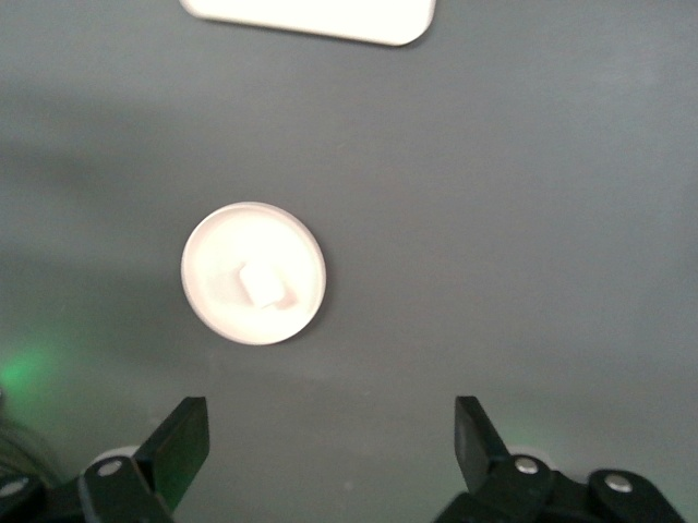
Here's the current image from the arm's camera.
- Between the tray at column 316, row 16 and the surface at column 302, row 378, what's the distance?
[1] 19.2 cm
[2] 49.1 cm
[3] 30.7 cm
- [2] 49.1 cm
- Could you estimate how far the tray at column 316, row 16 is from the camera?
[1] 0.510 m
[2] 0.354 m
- [1] 0.510 m
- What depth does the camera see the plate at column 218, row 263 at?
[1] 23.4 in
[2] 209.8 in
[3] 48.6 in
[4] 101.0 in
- [1] 23.4 in
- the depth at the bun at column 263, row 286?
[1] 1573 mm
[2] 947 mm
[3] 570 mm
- [3] 570 mm
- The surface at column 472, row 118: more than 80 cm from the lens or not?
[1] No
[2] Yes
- [1] No
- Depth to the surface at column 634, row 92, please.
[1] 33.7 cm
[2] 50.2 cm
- [2] 50.2 cm
